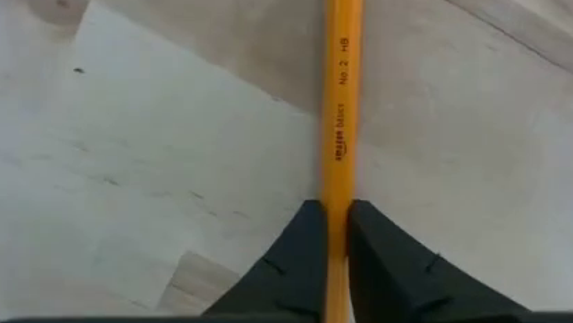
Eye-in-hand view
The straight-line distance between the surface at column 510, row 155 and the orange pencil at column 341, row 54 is 2 in.
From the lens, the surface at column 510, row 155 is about 4 in away.
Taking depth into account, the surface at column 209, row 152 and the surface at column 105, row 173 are 1 in apart.
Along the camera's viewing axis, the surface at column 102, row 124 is 4 in out.
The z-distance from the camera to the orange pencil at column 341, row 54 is 4 in.
